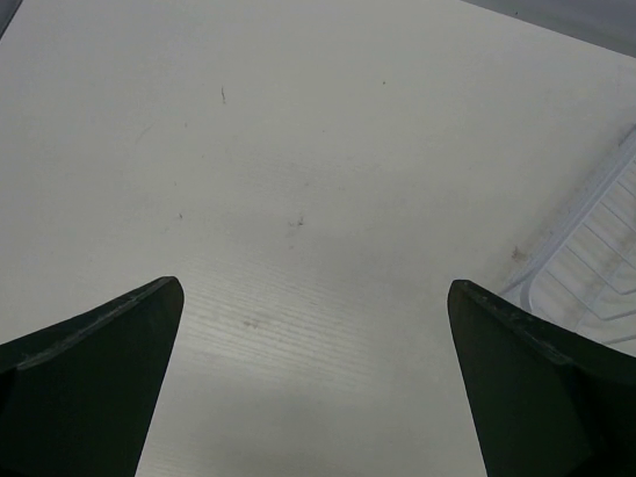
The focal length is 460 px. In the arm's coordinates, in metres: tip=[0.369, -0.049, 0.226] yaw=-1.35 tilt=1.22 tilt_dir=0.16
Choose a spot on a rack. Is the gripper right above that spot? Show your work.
Rack: pixel (604, 279)
Spot straight below the gripper: (279, 346)
Gap right in the picture ≈ 0.283 m
Gap up in the picture ≈ 0.061 m
Picture right, in the arm's axes = (cos(yaw), sin(yaw)) = (cos(-1.35), sin(-1.35)) = (0.219, -0.976)
Picture up, in the arm's axes = (-sin(yaw), cos(yaw)) = (0.976, 0.219)
Move = gap right * picture right + gap up * picture up = 0.283 * (0.219, -0.976) + 0.061 * (0.976, 0.219) = (0.122, -0.263) m
Goal = tip + move = (0.369, -0.049) + (0.122, -0.263) = (0.491, -0.312) m
Distance to move = sqrt(0.122^2 + (-0.263)^2) = 0.290 m
Lined up (within 0.02 m)? 0.290 >= 0.02, so no
